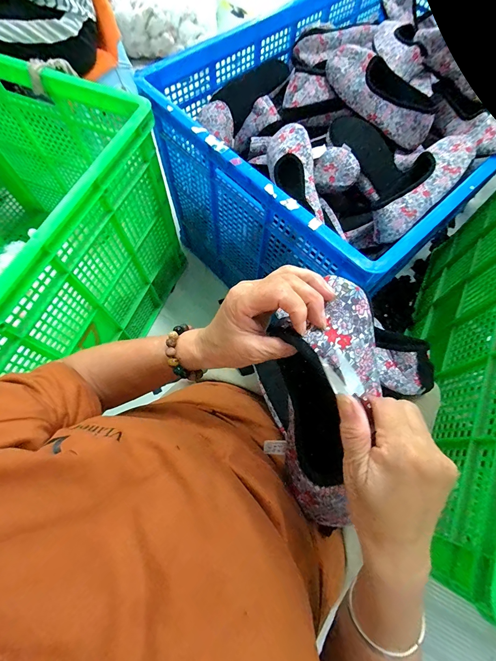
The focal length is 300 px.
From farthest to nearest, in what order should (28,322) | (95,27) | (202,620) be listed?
(95,27)
(28,322)
(202,620)

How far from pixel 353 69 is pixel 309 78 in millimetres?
94

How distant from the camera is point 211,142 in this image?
58.0cm

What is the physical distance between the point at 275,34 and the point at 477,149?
63.3 cm

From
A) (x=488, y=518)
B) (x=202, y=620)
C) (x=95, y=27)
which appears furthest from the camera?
(x=95, y=27)

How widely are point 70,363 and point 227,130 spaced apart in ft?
2.361

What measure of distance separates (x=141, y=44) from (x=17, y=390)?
1.887 meters

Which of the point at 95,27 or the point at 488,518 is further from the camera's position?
the point at 95,27

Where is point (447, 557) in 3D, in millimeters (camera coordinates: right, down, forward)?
(293, 334, 443)

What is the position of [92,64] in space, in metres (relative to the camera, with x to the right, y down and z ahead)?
(-0.559, -0.954, 1.084)

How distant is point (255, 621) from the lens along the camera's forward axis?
0.203 m

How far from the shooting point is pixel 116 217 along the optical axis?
643mm

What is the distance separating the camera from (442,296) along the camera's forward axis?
2.980ft

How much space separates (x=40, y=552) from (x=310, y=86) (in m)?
0.882

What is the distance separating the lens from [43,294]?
53.0 cm

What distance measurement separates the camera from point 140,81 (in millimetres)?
643

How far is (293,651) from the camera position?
0.204 m

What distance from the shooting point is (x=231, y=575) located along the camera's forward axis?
0.702ft

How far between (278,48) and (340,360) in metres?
1.039

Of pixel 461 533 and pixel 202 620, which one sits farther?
pixel 461 533

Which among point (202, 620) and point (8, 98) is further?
point (8, 98)

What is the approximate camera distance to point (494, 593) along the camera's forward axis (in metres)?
0.341

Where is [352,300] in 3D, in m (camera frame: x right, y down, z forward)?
(0.087, -0.025, 0.251)
